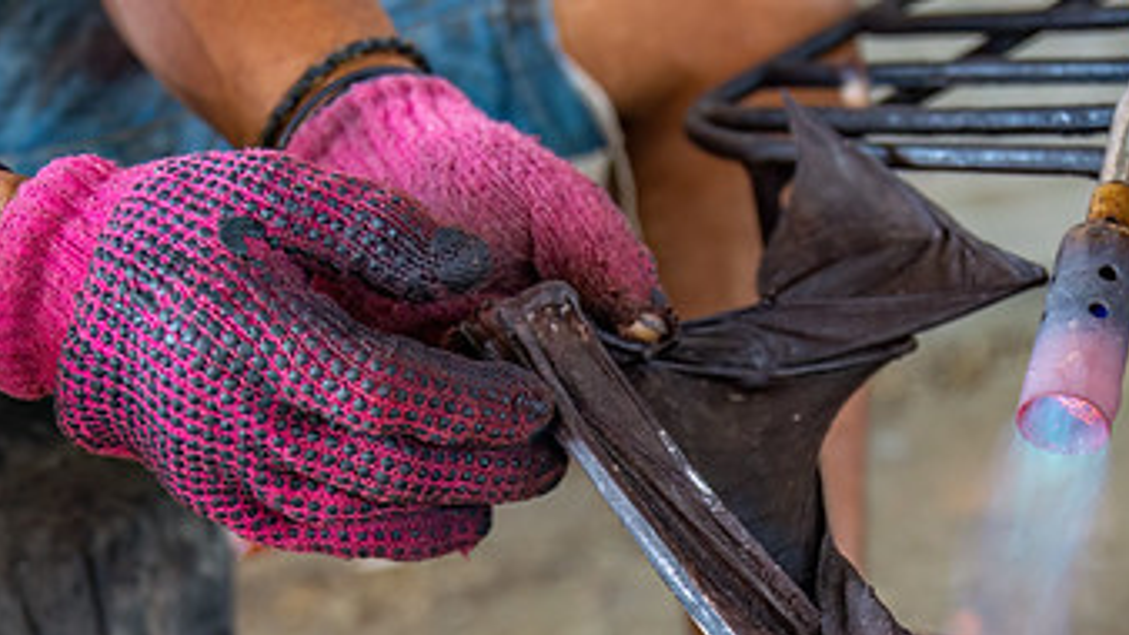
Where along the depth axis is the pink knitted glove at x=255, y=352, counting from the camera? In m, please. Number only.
0.741
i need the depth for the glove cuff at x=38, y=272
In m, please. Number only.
0.779
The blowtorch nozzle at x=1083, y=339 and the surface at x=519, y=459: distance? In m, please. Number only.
0.180
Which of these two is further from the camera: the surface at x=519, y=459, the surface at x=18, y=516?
surface at x=18, y=516
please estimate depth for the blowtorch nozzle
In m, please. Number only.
0.734
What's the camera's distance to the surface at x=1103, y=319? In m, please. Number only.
0.739
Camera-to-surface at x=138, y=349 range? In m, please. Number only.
0.750
